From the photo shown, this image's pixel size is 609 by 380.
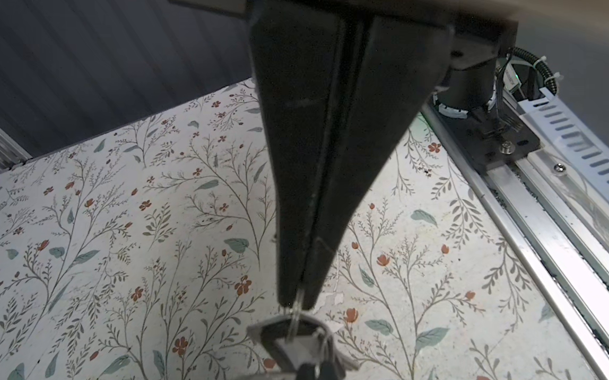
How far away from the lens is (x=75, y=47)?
61.2 cm

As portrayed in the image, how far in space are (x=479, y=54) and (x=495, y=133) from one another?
30.6 cm

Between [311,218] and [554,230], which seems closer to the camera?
[311,218]

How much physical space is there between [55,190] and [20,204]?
60mm

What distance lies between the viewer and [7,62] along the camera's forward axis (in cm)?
61.4

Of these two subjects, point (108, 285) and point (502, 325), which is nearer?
point (502, 325)

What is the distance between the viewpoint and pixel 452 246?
0.327 m

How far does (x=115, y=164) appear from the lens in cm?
57.6

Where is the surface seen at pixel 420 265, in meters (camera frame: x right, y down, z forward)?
(0.106, 0.064, 0.326)

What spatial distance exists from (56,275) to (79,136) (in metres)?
0.369

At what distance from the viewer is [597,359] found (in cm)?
24.8

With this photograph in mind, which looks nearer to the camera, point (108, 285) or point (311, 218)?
point (311, 218)

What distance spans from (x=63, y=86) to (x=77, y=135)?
105mm

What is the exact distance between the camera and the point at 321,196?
92mm

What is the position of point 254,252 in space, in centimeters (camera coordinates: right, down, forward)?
(-5.3, 6.2, 39.0)

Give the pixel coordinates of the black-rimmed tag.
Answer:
(279,337)

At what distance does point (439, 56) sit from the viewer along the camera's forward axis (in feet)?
0.255

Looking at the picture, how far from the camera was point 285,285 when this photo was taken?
0.103 m
